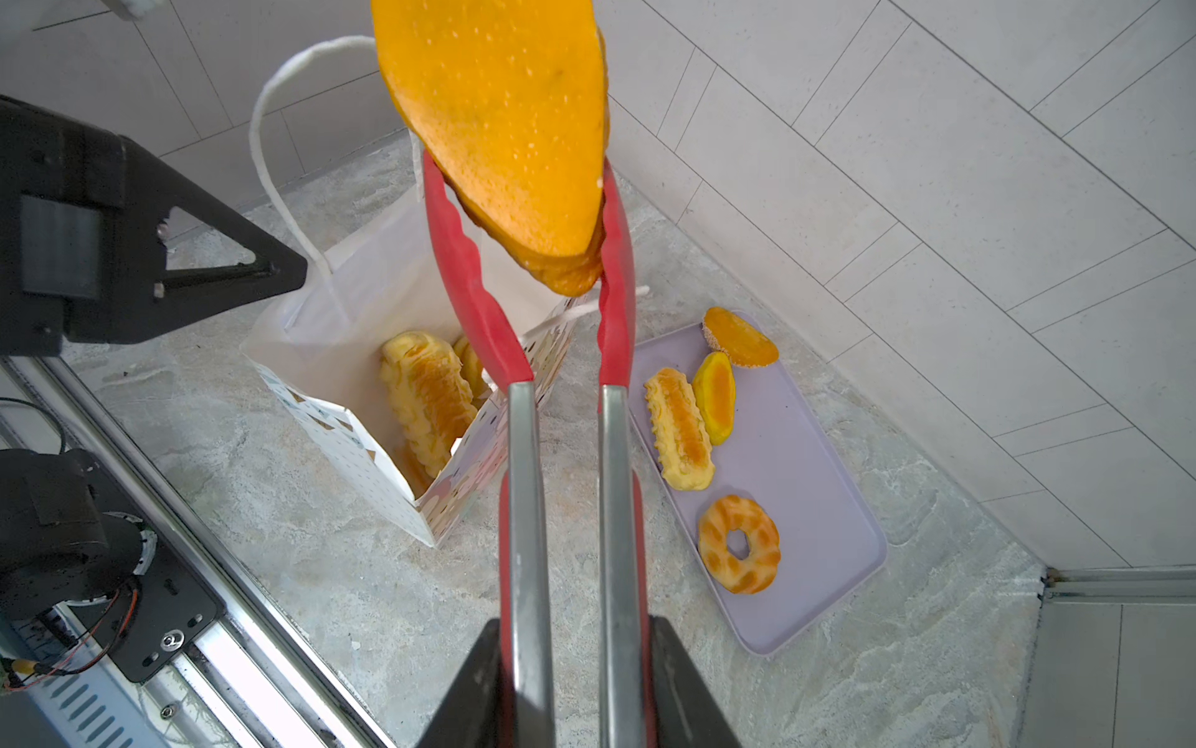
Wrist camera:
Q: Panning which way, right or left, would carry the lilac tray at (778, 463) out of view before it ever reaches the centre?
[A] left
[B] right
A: A
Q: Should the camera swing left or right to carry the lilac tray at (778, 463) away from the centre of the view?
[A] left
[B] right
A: A
